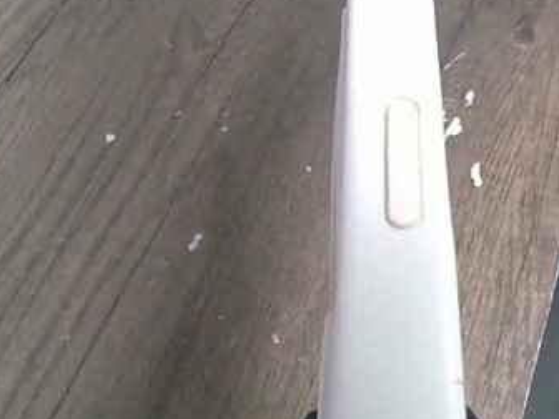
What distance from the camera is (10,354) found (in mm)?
296

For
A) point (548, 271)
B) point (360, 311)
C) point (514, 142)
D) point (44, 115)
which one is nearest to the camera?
point (360, 311)

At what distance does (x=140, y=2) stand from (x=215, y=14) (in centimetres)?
4.6

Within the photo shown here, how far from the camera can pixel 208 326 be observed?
0.928ft

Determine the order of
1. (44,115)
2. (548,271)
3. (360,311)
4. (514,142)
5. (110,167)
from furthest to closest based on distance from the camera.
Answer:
(44,115) → (110,167) → (514,142) → (548,271) → (360,311)

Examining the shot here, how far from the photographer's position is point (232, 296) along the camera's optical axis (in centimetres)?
28.7

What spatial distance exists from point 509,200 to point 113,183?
0.612ft

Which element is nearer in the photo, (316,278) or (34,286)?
(316,278)

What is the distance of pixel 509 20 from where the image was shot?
327mm

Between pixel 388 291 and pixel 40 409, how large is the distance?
25.4 centimetres

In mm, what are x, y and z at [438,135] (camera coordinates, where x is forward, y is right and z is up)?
(70, 18, 8)

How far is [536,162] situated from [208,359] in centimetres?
16.9

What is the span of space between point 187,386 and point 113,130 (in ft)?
0.456

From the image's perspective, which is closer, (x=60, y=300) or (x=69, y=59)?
(x=60, y=300)

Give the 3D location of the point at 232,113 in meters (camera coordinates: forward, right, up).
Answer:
(0.333, -0.022, 0.048)

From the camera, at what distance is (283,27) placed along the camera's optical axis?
354mm

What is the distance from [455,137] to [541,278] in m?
0.080

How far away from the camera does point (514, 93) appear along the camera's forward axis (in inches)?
12.05

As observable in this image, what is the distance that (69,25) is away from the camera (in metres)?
0.385

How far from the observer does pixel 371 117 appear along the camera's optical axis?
7.2 centimetres

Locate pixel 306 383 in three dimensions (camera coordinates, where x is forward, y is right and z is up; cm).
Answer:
(26.3, 1.2, -7.0)

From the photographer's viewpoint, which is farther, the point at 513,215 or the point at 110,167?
the point at 110,167

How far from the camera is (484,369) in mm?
249
